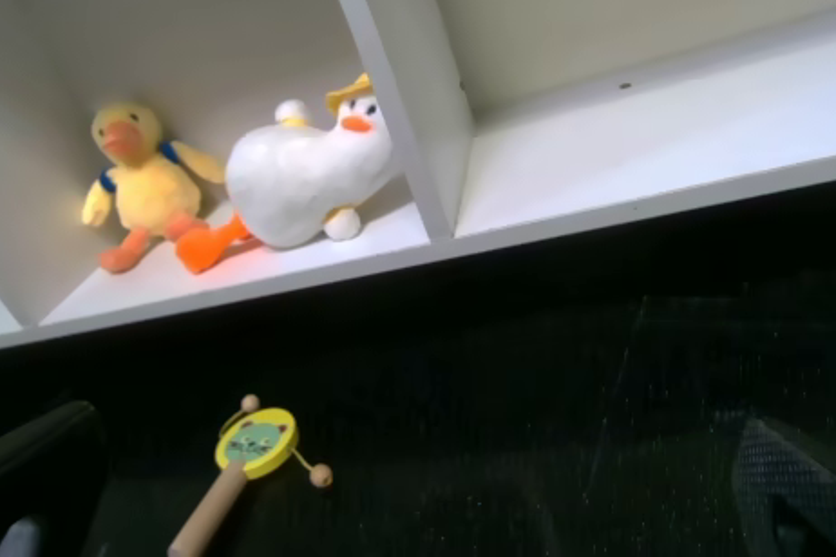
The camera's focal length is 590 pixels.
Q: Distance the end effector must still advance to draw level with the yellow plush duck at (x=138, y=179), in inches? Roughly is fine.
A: Something like 14 in.
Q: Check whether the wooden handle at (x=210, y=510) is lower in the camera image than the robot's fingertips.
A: Yes.
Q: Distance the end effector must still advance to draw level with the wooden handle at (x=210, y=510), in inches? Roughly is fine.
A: Something like 5 in.
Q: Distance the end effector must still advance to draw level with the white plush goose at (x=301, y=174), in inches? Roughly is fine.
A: Something like 10 in.
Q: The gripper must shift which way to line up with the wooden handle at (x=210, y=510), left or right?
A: The wooden handle at (x=210, y=510)? left.
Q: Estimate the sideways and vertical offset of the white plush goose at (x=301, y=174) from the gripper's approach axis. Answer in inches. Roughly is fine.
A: Shift 2 in left and 2 in down.
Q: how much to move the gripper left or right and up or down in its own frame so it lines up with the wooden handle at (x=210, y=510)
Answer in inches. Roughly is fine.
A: The gripper should go 4 in left and 8 in down.
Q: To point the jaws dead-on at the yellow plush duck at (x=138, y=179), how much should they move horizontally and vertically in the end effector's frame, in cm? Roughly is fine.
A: Shift 20 cm left and 11 cm down.
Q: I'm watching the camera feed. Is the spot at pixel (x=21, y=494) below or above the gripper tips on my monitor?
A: The spot at pixel (x=21, y=494) appears below the gripper tips in the shot.
